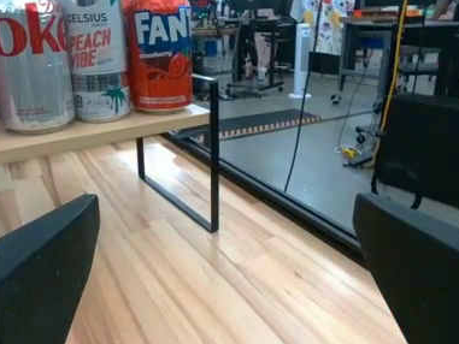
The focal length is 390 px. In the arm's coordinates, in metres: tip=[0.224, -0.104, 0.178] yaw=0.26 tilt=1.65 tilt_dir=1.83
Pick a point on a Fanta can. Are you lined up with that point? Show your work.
Fanta can: pixel (159, 48)
Where the gripper would land, going straight down: below the image
Offset right in the image ≈ -0.045 m
Offset up in the image ≈ 0.289 m
Image right, in the arm's axes = (cos(yaw), sin(yaw)) = (cos(0.26), sin(0.26)) = (0.966, 0.257)
Image up, in the arm's axes = (-sin(yaw), cos(yaw)) = (-0.257, 0.966)
Move = offset right × image right + offset up × image up = -0.045 × (0.966, 0.257) + 0.289 × (-0.257, 0.966) = (-0.118, 0.268) m
Goal = tip + move = (0.224, -0.104) + (-0.118, 0.268) = (0.106, 0.164) m
Length of the move = √((-0.118)² + 0.268²) = 0.293 m
Lined up (within 0.02 m)? 0.293 ≥ 0.02, so no
